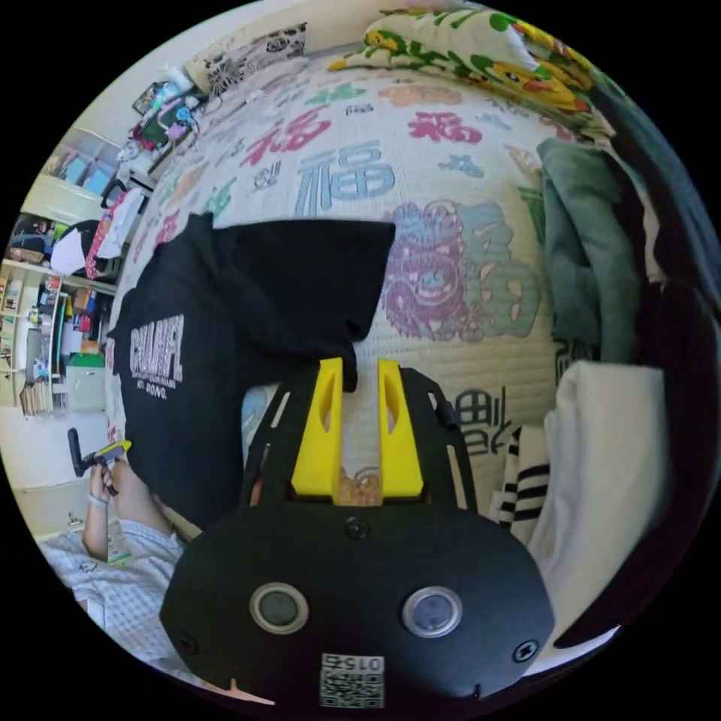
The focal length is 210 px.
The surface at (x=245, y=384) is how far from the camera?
235mm.
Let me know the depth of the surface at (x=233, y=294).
236mm.
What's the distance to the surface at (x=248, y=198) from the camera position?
247mm.
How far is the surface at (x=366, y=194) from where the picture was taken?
198mm.
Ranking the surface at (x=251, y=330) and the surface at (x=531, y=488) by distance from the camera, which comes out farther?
The surface at (x=251, y=330).
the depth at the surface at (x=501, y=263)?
165mm.
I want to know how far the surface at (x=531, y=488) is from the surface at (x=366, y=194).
323mm.
